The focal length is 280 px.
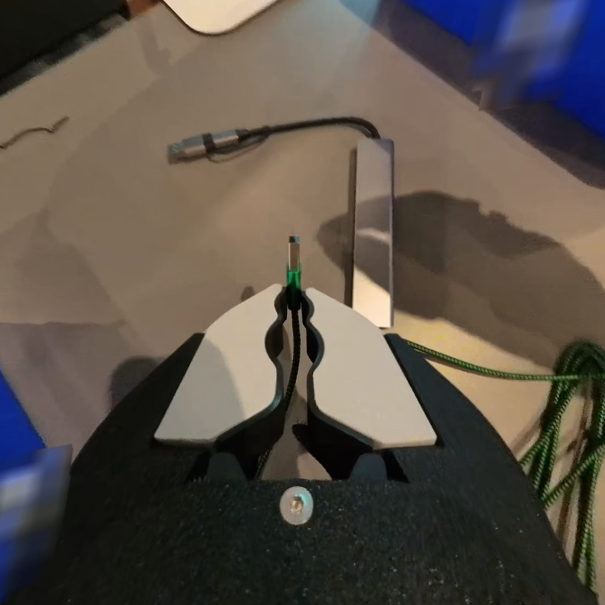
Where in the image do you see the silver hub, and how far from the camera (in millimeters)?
[373, 236], 201 millimeters

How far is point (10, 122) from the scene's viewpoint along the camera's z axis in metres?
0.22

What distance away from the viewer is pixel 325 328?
0.320 feet

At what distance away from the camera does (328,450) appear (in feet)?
0.24

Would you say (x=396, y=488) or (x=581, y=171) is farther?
(x=581, y=171)

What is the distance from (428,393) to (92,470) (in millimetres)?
78

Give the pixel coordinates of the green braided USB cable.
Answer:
(489, 373)

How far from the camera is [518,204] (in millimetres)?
212

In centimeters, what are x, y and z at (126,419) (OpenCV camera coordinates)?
(-4.2, 2.8, 6.5)

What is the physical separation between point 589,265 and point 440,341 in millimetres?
120

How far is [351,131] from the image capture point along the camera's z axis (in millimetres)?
225

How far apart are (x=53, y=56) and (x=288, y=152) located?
0.22m

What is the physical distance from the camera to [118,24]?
25.0 cm

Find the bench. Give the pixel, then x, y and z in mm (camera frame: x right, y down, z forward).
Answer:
(124, 229), at (-130, -53, 204)

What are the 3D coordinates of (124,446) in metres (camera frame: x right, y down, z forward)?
(-0.039, 0.031, 0.059)

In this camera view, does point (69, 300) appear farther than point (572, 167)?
No

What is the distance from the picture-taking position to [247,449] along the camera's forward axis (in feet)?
0.22

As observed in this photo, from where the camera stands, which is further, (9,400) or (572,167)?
(572,167)

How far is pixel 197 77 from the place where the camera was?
0.23 metres

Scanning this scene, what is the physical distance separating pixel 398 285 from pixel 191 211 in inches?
6.22
